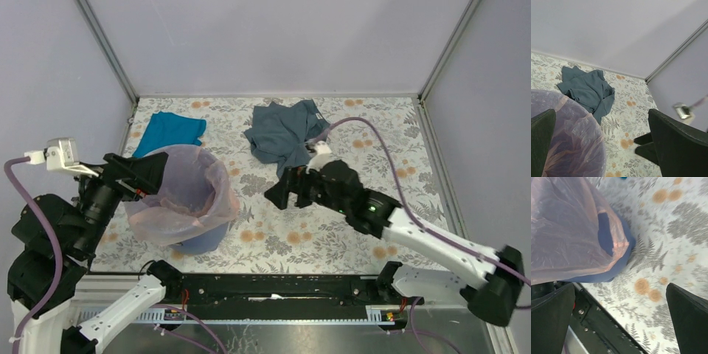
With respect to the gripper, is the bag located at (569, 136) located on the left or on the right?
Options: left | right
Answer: left
